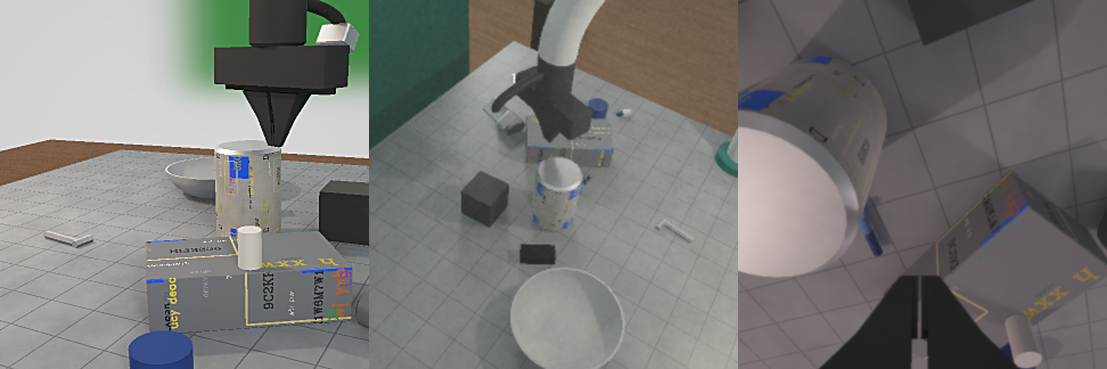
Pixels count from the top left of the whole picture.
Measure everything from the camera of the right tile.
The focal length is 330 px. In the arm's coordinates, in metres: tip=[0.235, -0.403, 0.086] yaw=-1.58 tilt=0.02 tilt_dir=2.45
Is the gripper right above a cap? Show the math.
Cap: pixel (1023, 341)
Spot straight below the gripper: (923, 151)
Offset right in the image ≈ 0.071 m
Offset up in the image ≈ -0.111 m
Image right, in the arm's axes = (cos(yaw), sin(yaw)) = (cos(-1.58), sin(-1.58)) = (-0.009, -1.000)
Image up, in the arm's axes = (-sin(yaw), cos(yaw)) = (1.000, -0.009)
Move = offset right · image right + offset up · image up = 0.071 · (-0.009, -1.000) + (-0.111) · (1.000, -0.009) = (-0.112, -0.070) m
Goal = tip + move = (0.235, -0.403) + (-0.112, -0.070) = (0.123, -0.473) m
Length of the move = √((-0.112)² + (-0.070)²) = 0.132 m
Lined up (within 0.02 m)? 0.132 ≥ 0.02, so no
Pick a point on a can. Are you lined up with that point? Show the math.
Can: pixel (779, 169)
Spot straight below the gripper: (923, 151)
Offset right in the image ≈ -0.048 m
Offset up in the image ≈ 0.043 m, ignoring height (the point only appears below the landing spot because of the viewpoint)
Image right, in the arm's axes = (cos(yaw), sin(yaw)) = (cos(-1.58), sin(-1.58)) = (-0.009, -1.000)
Image up, in the arm's axes = (-sin(yaw), cos(yaw)) = (1.000, -0.009)
Move = offset right · image right + offset up · image up = -0.048 · (-0.009, -1.000) + 0.043 · (1.000, -0.009) = (0.043, 0.048) m
Goal = tip + move = (0.235, -0.403) + (0.043, 0.048) = (0.278, -0.355) m
Length of the move = √(0.043² + 0.048²) = 0.064 m
Lined up (within 0.02 m)? 0.064 ≥ 0.02, so no
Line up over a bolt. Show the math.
Bolt: pixel (870, 234)
Spot straight below the gripper: (923, 151)
Offset right in the image ≈ -0.040 m
Offset up in the image ≈ -0.065 m
Image right, in the arm's axes = (cos(yaw), sin(yaw)) = (cos(-1.58), sin(-1.58)) = (-0.009, -1.000)
Image up, in the arm's axes = (-sin(yaw), cos(yaw)) = (1.000, -0.009)
Move = offset right · image right + offset up · image up = -0.040 · (-0.009, -1.000) + (-0.065) · (1.000, -0.009) = (-0.065, 0.041) m
Goal = tip + move = (0.235, -0.403) + (-0.065, 0.041) = (0.170, -0.362) m
Length of the move = √((-0.065)² + 0.041²) = 0.077 m
Lined up before moving (within 0.02 m)? 0.077 ≥ 0.02, so no
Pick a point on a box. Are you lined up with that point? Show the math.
Box: pixel (1011, 259)
Spot straight below the gripper: (923, 151)
Offset right in the image ≈ 0.060 m
Offset up in the image ≈ -0.056 m
Image right, in the arm's axes = (cos(yaw), sin(yaw)) = (cos(-1.58), sin(-1.58)) = (-0.009, -1.000)
Image up, in the arm's axes = (-sin(yaw), cos(yaw)) = (1.000, -0.009)
Move = offset right · image right + offset up · image up = 0.060 · (-0.009, -1.000) + (-0.056) · (1.000, -0.009) = (-0.057, -0.059) m
Goal = tip + move = (0.235, -0.403) + (-0.057, -0.059) = (0.178, -0.462) m
Length of the move = √((-0.057)² + (-0.059)²) = 0.082 m
Lined up (within 0.02 m)? 0.082 ≥ 0.02, so no
